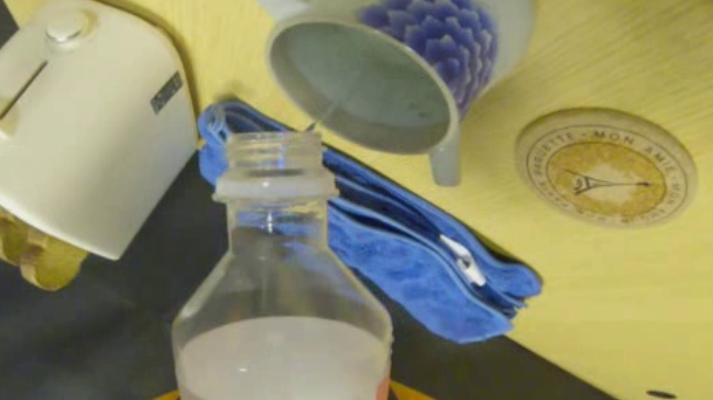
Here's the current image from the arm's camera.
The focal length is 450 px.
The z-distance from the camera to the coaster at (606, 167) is 7.9 inches.
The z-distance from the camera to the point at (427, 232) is 13.9 inches.
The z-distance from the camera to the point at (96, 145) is 10.1 inches.
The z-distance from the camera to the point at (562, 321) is 16.9 inches.
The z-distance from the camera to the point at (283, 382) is 3.6 inches.
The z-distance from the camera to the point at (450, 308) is 16.5 inches.
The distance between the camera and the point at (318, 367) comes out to 3.7 inches.
